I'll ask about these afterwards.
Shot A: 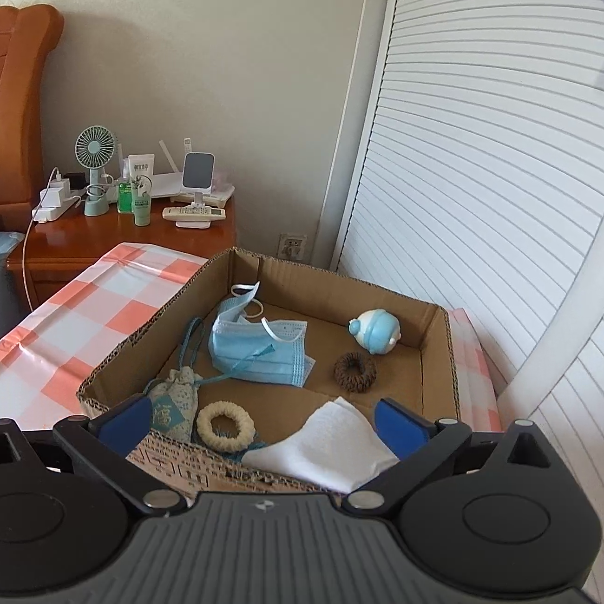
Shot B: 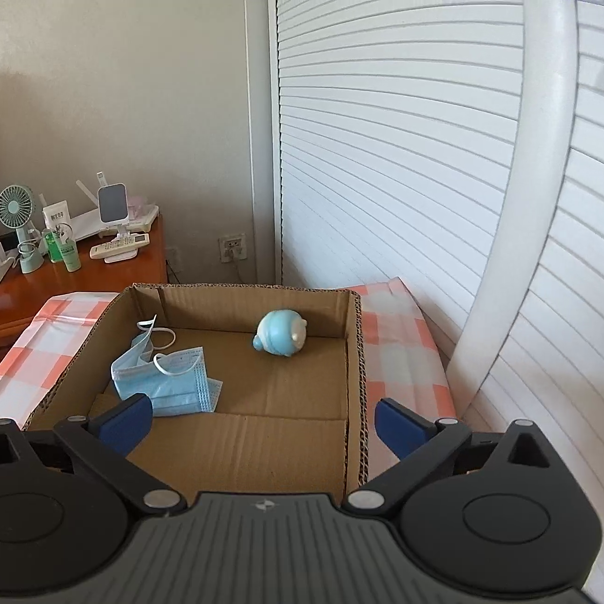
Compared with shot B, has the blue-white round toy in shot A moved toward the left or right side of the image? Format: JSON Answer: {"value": "right"}
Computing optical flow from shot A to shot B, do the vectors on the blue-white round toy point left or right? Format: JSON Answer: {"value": "left"}
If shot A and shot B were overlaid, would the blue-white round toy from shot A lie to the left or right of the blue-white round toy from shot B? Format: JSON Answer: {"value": "right"}
